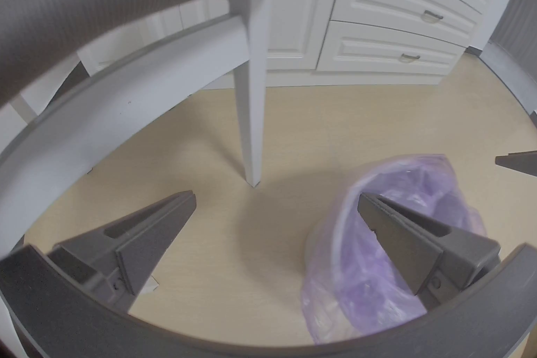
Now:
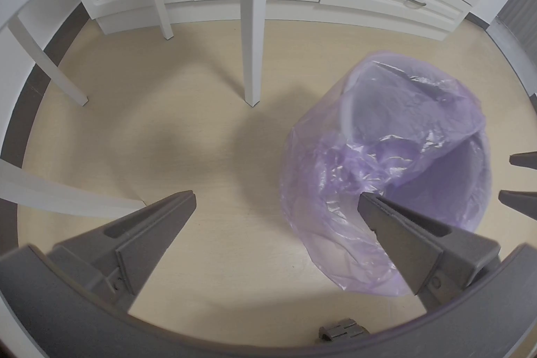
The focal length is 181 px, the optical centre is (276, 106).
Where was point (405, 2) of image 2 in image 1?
[400, 58]
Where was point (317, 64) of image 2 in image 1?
[316, 136]
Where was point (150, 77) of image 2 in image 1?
[153, 151]
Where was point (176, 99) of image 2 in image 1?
[179, 177]
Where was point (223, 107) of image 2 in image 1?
[225, 188]
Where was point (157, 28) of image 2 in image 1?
hidden
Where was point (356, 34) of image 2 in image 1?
[353, 96]
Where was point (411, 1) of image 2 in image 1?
[405, 57]
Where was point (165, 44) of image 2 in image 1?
[166, 118]
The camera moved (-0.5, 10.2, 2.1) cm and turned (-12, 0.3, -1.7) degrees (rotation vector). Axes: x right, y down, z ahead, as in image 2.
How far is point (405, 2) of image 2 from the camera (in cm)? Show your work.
In image 1: (400, 58)
Lens distortion: too large to triangulate
Estimated depth ≈ 53.4 cm
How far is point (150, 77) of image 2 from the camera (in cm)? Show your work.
In image 1: (153, 151)
Lens distortion: too large to triangulate
Estimated depth ≈ 43.0 cm
